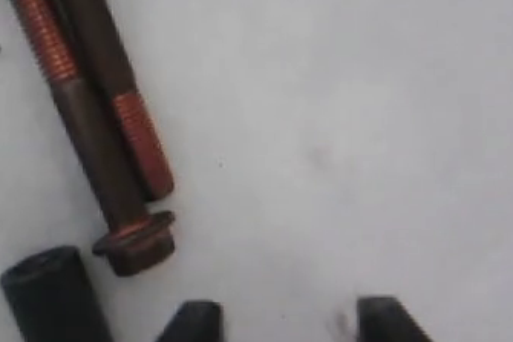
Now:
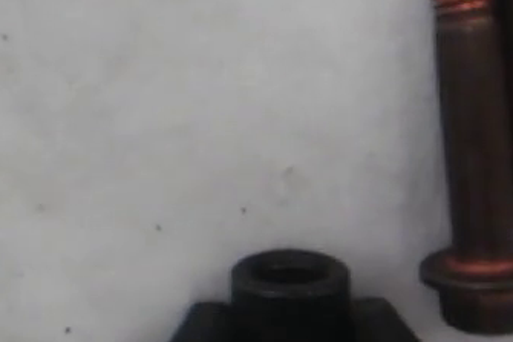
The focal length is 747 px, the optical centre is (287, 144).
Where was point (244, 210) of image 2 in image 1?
out of view
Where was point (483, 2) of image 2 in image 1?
[74, 70]
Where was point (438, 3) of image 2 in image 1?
[47, 77]
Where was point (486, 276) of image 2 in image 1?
[130, 236]
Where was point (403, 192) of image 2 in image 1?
[69, 203]
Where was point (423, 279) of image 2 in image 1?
[95, 253]
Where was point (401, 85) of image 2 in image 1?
[44, 134]
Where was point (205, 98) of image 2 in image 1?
out of view
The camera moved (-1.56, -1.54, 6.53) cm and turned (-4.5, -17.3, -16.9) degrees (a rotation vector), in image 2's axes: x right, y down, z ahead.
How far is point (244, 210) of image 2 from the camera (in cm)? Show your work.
In image 1: out of view, so can't triangulate
Depth by eye ≈ 11.7 cm
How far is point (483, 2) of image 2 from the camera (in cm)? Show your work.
In image 1: (74, 70)
Lens distortion: small
Corrected for the turn = (74, 70) rotated by (4.5, 17.3, 16.9) degrees = (339, -11)
Disparity in x = 339 − 483 = -144 px
Pixels from centre = 339 − 287 = 52 px
Depth = (focal length × move right − pixels from centre × move ahead) ÷ disparity = (747 × (-1.56) − 52 × 6.53) ÷ (-144) = (-1165.32 − 339.56) ÷ (-144) = -1504.88 ÷ (-144) = 10.5 cm
